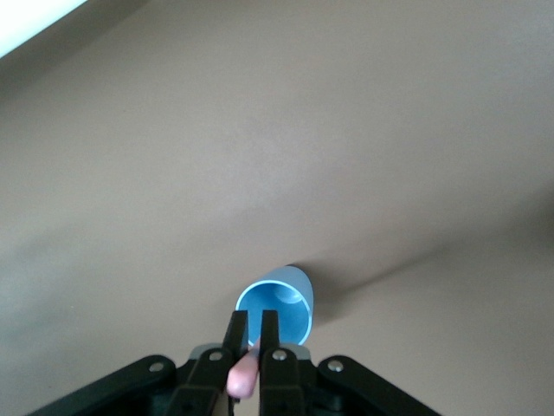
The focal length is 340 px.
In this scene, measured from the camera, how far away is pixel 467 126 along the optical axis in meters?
0.38

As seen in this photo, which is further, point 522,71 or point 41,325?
point 41,325

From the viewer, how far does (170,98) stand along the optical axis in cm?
44.6

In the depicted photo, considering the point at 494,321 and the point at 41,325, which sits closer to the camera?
the point at 494,321

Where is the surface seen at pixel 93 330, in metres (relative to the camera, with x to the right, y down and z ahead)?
(-0.280, 0.183, 0.503)

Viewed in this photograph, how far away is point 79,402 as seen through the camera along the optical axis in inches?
3.65

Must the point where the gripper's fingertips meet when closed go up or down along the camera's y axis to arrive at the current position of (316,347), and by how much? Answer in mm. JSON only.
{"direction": "down", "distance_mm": 120}

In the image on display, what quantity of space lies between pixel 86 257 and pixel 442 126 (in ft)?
1.69

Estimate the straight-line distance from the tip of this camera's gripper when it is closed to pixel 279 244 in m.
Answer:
0.27

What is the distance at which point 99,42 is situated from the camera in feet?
1.51

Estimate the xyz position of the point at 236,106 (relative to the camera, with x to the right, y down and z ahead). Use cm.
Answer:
(-5.4, -13.2, 42.9)

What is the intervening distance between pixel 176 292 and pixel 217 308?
0.06 metres

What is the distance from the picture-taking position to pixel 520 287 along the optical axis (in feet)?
1.26

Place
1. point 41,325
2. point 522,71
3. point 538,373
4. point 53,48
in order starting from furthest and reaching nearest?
1. point 41,325
2. point 53,48
3. point 538,373
4. point 522,71

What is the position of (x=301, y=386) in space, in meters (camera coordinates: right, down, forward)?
(0.007, 0.055, 0.103)

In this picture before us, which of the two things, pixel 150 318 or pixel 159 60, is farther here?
pixel 150 318

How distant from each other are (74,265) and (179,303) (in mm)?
177

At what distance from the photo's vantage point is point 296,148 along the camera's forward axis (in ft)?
1.37

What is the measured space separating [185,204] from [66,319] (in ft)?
0.90

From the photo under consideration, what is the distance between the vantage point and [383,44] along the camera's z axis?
38.8 centimetres

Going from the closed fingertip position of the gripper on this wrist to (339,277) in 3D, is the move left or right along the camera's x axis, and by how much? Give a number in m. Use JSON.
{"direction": "right", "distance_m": 0.087}

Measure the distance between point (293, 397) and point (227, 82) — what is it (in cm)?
40.6

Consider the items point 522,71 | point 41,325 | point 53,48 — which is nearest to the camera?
point 522,71

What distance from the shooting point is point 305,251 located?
42.8 cm

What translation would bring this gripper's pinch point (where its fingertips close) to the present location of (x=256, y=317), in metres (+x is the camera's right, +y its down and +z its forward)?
(-0.014, 0.061, 0.211)

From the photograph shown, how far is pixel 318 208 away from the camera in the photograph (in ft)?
1.38

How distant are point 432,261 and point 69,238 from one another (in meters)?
0.51
